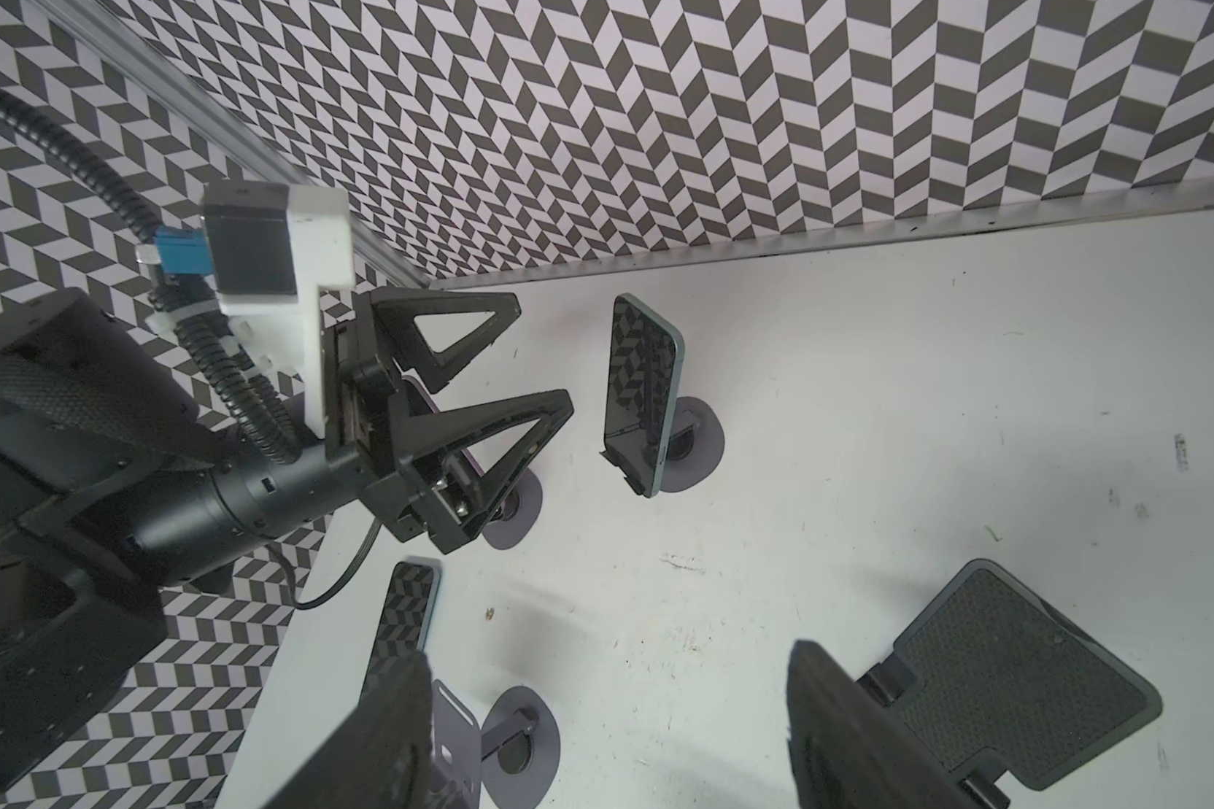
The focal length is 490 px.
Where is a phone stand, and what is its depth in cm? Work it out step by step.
Location: (695, 440)
Endpoints: (688, 488), (704, 403)
Apparent size = √((704 − 688)² + (488 − 403)²) = 86 px
Actual size ≈ 7.5 cm
Depth = focal length × actual size / apparent size = 490 × 7.5 / 86 = 42.7 cm
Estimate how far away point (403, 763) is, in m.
0.082
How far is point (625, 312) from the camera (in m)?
0.354
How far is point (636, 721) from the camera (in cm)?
37.4
